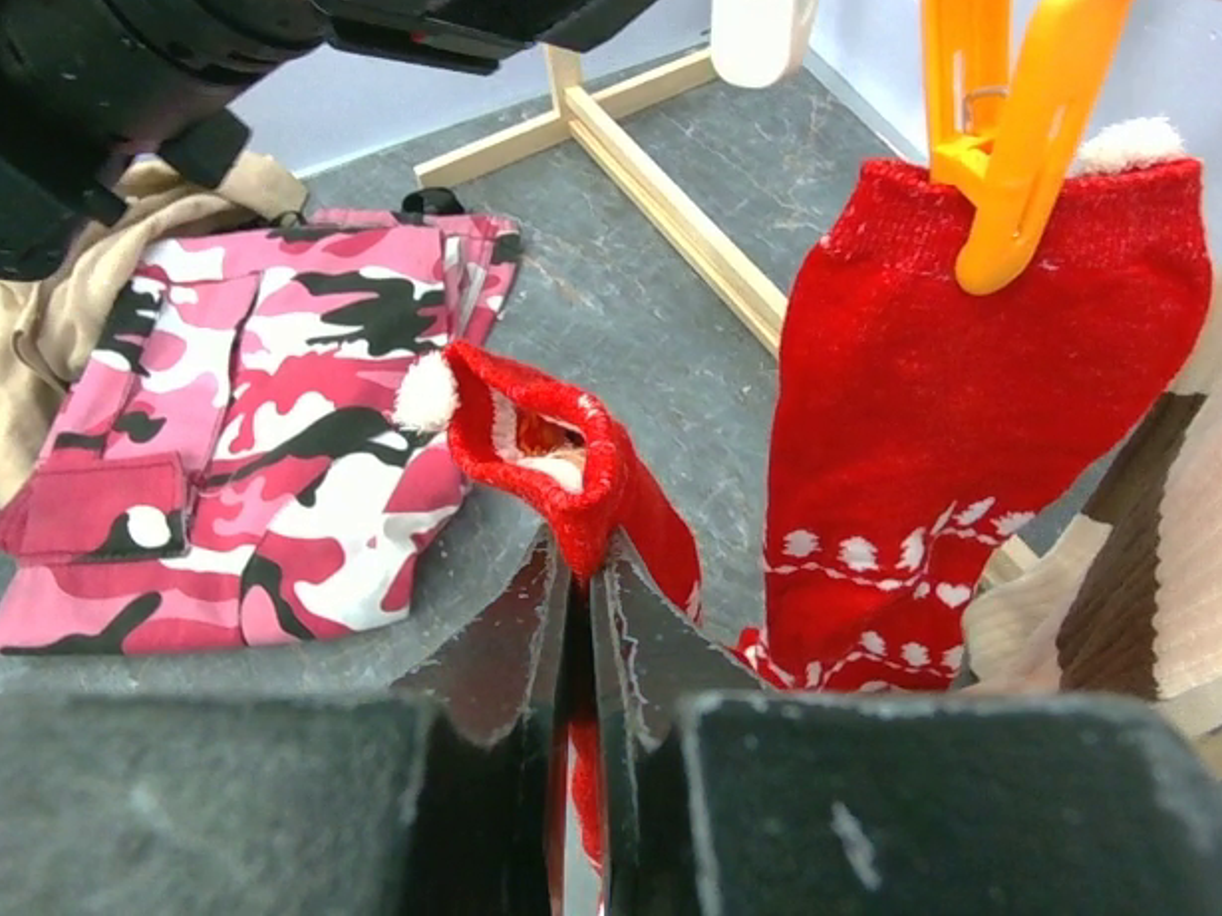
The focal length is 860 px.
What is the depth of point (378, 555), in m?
0.445
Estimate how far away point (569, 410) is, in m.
0.133
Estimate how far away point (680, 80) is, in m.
0.719
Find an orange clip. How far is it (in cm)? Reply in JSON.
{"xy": [1002, 140], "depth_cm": 12.0}
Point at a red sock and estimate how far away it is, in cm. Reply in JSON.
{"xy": [962, 398], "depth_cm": 16.0}
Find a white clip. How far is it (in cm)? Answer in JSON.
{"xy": [746, 66], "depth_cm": 14.6}
